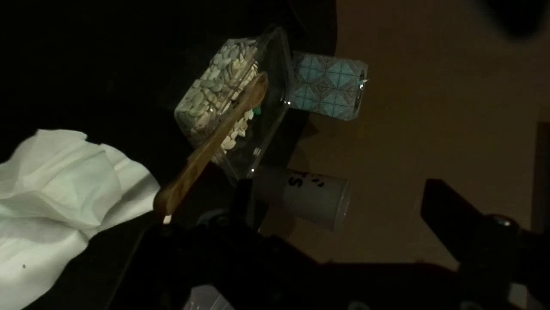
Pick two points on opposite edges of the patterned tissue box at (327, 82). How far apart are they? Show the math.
Real size ≈ 10.1 cm
Edges: (322, 114), (331, 57)
Size in the image = sqrt((331 - 322)^2 + (114 - 57)^2) = 58 px
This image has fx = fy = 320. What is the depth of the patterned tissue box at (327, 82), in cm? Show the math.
Distance from the camera = focal length * real size / size in the image = 320 * 10.1 / 58 = 55.7 cm
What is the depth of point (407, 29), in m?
0.78
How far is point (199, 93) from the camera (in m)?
0.35
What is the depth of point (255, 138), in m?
0.44
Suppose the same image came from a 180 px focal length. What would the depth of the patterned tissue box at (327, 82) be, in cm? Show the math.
Distance from the camera = focal length * real size / size in the image = 180 * 10.1 / 58 = 31.3 cm
